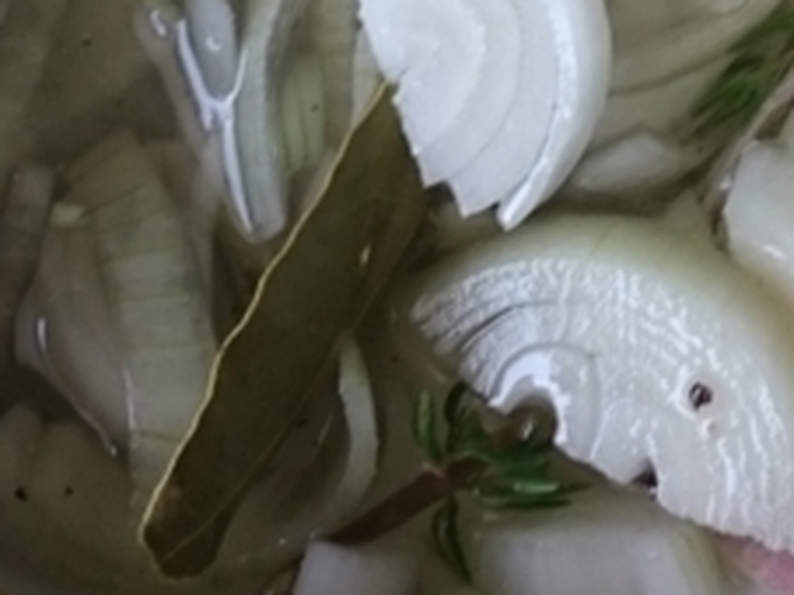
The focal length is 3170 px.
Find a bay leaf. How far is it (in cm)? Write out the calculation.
Position in the image: (288, 337)
Edge pixels: (159, 568), (400, 120)
Span in the image = √((400 - 159)² + (568 - 120)²) = 509 px
Actual span ≈ 3.9 cm
Distance = focal length × actual span / span in the image = 3170 × 3.9 / 509 = 24.3 cm
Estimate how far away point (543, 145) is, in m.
0.242
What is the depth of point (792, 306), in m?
0.243
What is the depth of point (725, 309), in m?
0.240
